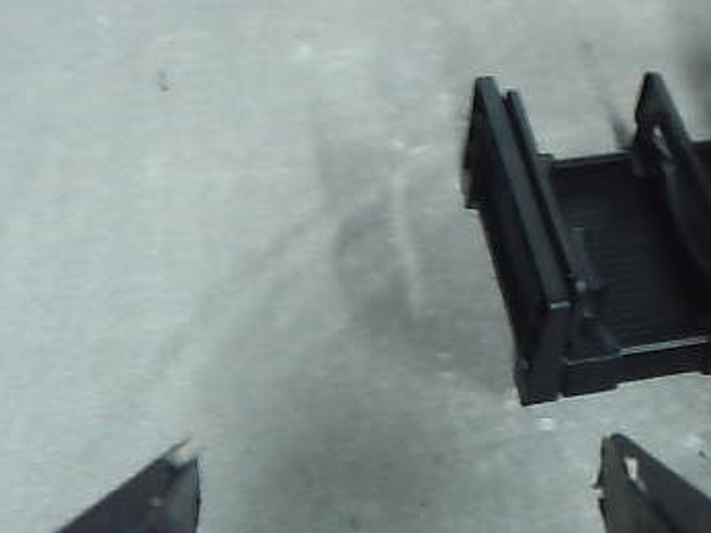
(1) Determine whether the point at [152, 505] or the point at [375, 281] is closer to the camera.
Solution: point at [152, 505]
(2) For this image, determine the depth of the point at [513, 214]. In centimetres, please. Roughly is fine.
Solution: 37
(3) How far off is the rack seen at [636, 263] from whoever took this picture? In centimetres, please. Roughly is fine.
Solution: 43
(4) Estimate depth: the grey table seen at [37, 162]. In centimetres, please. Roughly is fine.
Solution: 48
